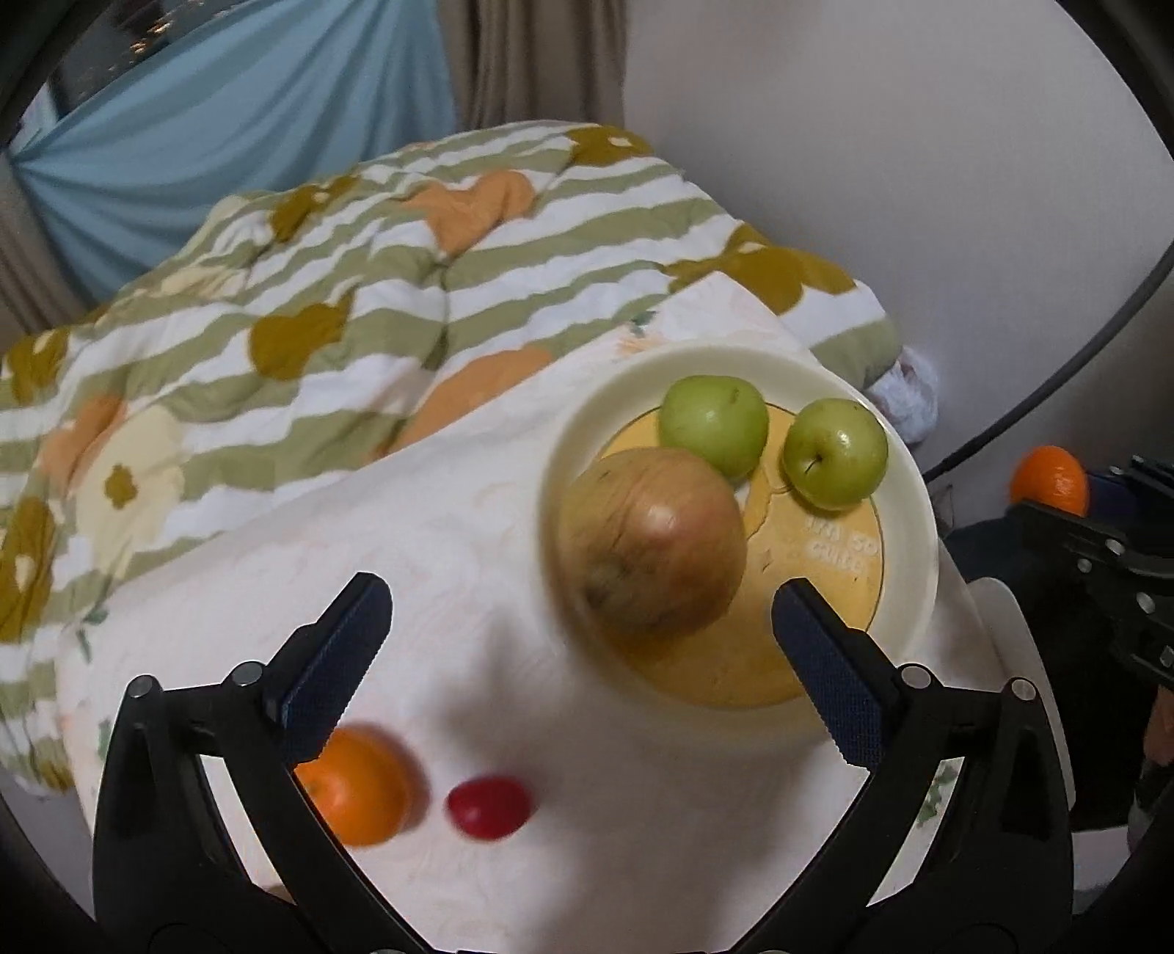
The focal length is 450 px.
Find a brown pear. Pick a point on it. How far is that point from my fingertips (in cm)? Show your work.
Where the fingertips would meet: at (583, 567), depth ≈ 13.1 cm
Brown pear: at (650, 540), depth ≈ 13.9 cm
Ahead = object depth - fingertip depth = 13.9 - 13.1 = 0.8 cm
Right of the fingertips ≈ 2.1 cm
Down from the fingertips ≈ -0.6 cm
Total distance = sqrt(ahead^2 + right^2 + down^2) = sqrt(0.8^2 + 2.1^2 + (-0.6)^2) = 2.3 cm
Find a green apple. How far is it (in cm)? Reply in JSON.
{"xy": [714, 424], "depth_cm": 18.5}
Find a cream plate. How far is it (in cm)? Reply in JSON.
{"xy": [910, 529], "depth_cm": 18.3}
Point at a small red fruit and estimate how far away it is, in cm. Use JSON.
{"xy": [490, 806], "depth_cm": 13.2}
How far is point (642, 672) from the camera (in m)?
0.17
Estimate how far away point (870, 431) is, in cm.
17.9
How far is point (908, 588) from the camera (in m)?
0.17
